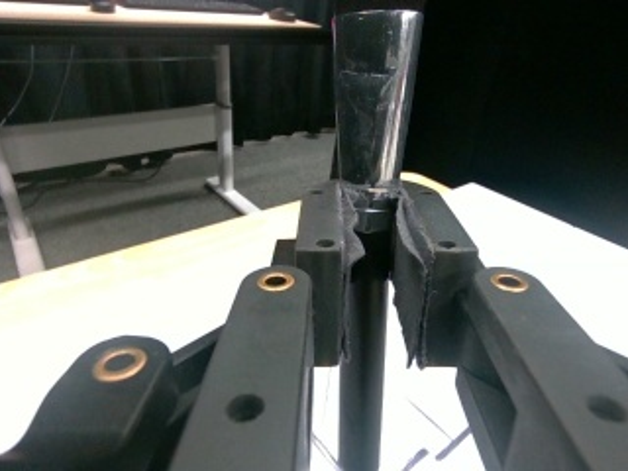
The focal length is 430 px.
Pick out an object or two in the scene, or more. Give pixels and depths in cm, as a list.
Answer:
- slim black stick [366,324]: 9.8 cm

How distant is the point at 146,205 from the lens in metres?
1.738

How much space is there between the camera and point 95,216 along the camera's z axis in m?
1.630

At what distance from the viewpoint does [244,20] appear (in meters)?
1.158

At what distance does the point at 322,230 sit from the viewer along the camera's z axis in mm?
80

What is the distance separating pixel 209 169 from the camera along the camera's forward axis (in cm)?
209.5

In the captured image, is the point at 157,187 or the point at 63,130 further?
the point at 157,187

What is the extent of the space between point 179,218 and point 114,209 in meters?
0.265

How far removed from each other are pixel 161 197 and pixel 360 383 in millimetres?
1829

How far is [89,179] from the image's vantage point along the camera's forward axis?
1.895m

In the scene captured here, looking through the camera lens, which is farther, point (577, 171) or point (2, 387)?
point (577, 171)

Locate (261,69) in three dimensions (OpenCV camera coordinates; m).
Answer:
(-0.265, -0.855, 2.212)

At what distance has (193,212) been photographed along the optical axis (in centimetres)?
171.4

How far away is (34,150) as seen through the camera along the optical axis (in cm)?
140.1

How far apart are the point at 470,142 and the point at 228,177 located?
3.484 feet

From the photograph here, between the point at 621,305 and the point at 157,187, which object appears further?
the point at 157,187

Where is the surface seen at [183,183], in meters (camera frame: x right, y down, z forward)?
(-0.581, -0.233, 1.944)

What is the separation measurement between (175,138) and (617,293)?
62.51 inches
